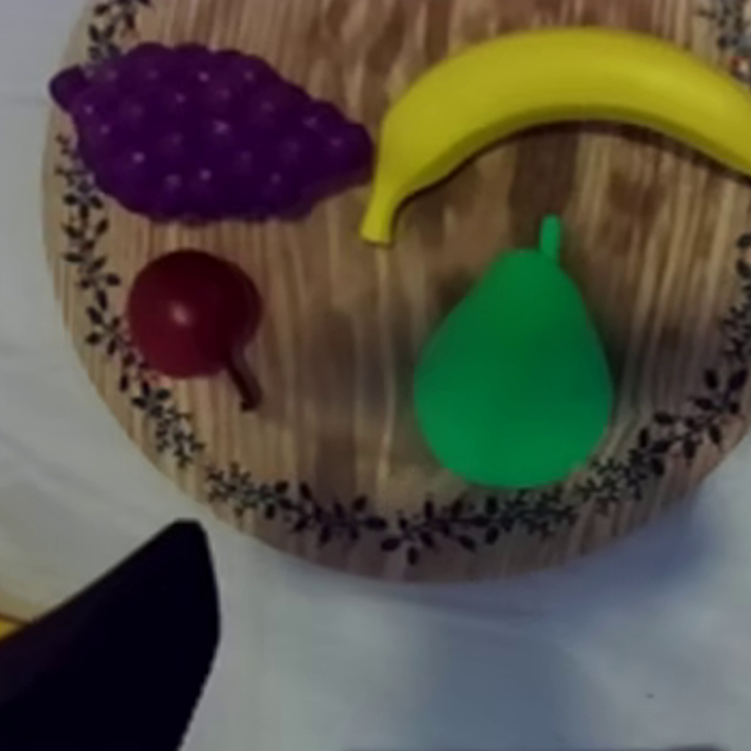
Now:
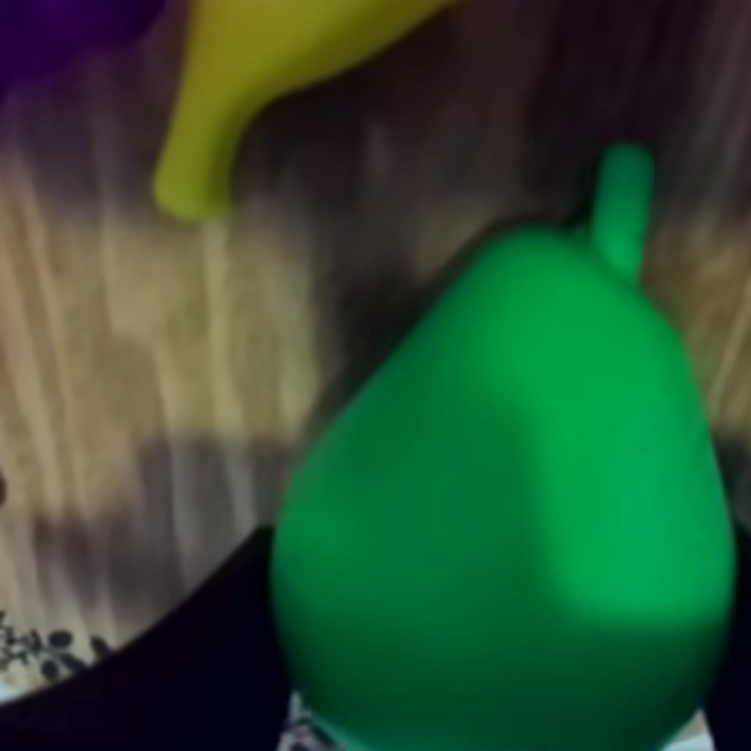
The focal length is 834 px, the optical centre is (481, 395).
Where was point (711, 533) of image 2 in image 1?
[574, 326]
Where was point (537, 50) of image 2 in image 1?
[510, 174]
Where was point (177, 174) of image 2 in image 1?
[372, 223]
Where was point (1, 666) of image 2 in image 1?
[238, 512]
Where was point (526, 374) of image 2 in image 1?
[501, 273]
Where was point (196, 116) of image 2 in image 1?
[379, 200]
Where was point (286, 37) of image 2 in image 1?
[413, 169]
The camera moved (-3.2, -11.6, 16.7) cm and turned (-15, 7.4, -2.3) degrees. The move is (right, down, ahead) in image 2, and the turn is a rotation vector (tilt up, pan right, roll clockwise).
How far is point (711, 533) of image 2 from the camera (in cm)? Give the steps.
Match in image 1: (574, 326)
Lens distortion: too large to triangulate
Depth by eye ≈ 10.6 cm
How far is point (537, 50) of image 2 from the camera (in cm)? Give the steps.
Match in image 1: (510, 174)
Lens distortion: too large to triangulate
Depth by eye ≈ 12.5 cm
